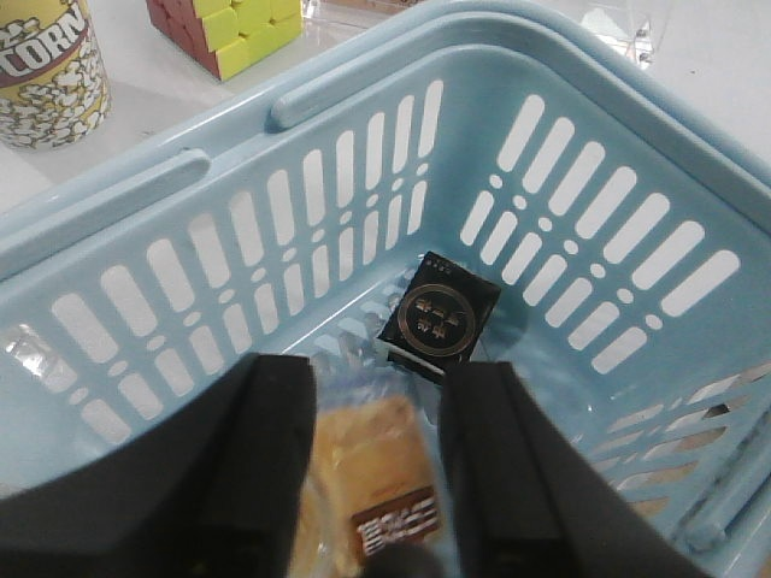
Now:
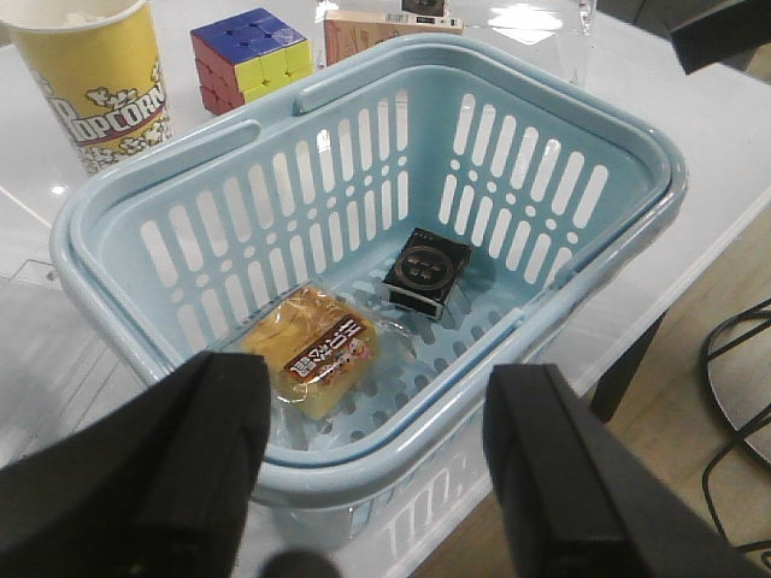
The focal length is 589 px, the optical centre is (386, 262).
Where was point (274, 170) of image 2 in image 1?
[231, 215]
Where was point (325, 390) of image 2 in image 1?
hidden
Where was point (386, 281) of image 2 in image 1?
[384, 336]
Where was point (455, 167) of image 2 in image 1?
[496, 185]
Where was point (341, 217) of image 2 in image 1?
[330, 250]
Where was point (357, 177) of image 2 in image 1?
[357, 200]
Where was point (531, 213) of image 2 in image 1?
[599, 274]
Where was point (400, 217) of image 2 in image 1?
[409, 232]
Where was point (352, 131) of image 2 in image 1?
[356, 145]
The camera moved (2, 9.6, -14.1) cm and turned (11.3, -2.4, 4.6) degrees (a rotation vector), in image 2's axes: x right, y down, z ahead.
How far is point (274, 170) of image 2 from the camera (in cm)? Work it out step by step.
Same point in image 1: (231, 215)
Lens distortion: small
Without the rotation = (231, 215) rotated by (-11.3, 2.4, -4.6) degrees = (258, 343)
Disparity in y = 343 − 170 = 173 px
Pixels from centre = 343 − 262 = 81 px
Depth = (focal length × move down − pixels from centre × move ahead) / disparity = (589 × 9.6 − 81 × (-14.1)) / 173 = (5654.4 − (-1142.1)) / 173 = 6796.5 / 173 = 39.3 cm
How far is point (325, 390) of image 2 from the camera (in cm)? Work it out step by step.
Same point in image 1: hidden, so can't triangulate
Depth ≈ 40.1 cm
